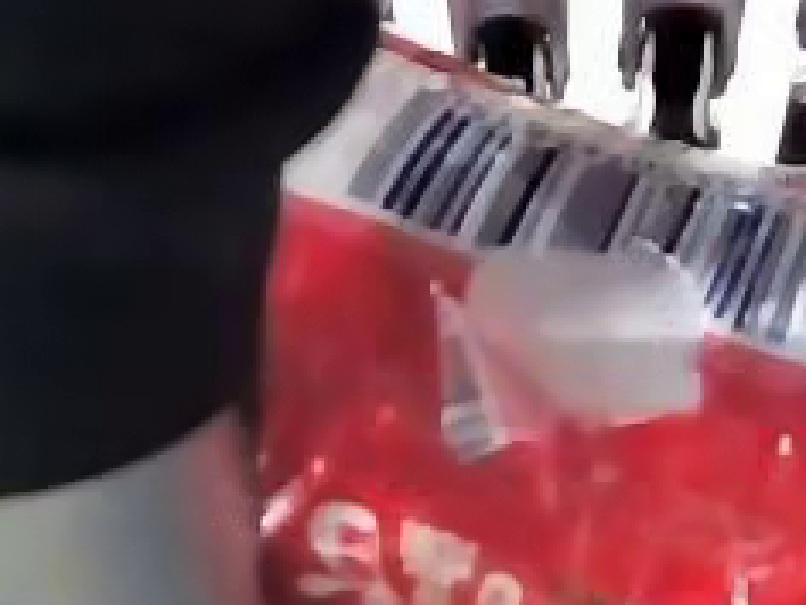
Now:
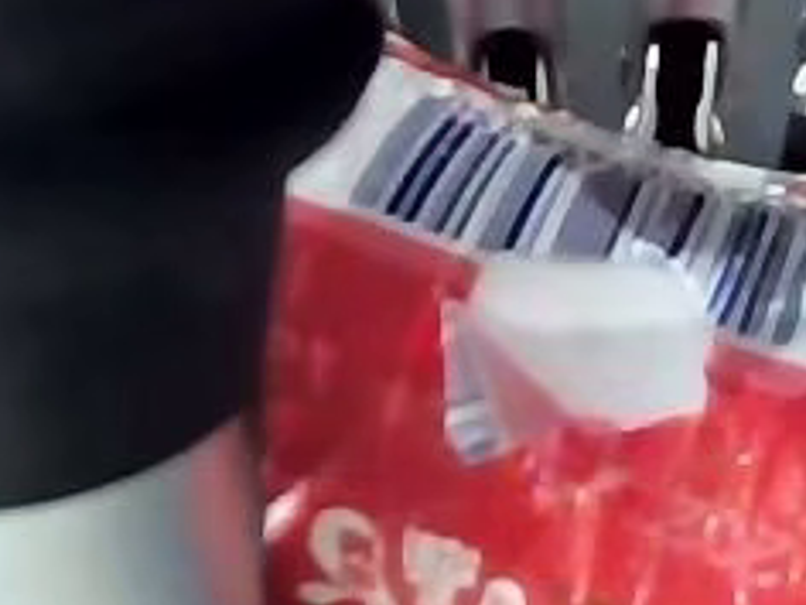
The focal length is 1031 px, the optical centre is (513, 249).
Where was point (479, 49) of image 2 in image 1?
on the gripper
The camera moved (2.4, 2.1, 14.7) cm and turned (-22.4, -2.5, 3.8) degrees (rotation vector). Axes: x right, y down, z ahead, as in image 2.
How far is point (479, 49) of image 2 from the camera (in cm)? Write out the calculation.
Same point in image 1: it moves with the camera, so can't triangulate
Depth by eye ~ 15.6 cm
